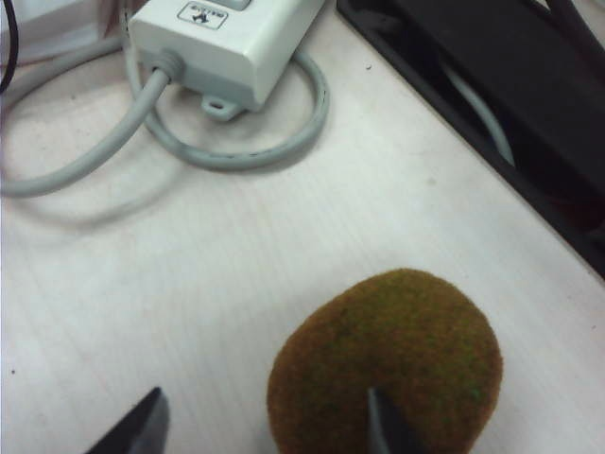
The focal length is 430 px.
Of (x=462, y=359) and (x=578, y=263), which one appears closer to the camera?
(x=462, y=359)

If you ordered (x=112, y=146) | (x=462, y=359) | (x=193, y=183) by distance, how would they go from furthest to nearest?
1. (x=193, y=183)
2. (x=112, y=146)
3. (x=462, y=359)

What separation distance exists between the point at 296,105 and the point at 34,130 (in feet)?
0.401

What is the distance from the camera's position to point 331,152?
20.2 centimetres

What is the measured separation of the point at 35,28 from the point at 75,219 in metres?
0.090

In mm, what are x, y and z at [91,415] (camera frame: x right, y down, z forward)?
(-73, 64, 144)

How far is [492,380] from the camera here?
0.345ft

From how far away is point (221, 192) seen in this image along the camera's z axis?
0.620 ft

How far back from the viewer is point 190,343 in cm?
15.7

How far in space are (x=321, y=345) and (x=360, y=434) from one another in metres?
0.021

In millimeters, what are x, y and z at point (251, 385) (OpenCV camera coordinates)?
(-20, 56, 151)

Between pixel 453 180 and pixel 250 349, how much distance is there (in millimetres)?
118

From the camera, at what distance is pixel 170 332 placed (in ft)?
0.521

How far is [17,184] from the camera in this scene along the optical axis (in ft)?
0.540

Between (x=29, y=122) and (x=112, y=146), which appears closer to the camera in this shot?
(x=112, y=146)

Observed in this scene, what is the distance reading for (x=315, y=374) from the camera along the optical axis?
4.05 inches

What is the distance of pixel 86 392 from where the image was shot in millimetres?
148
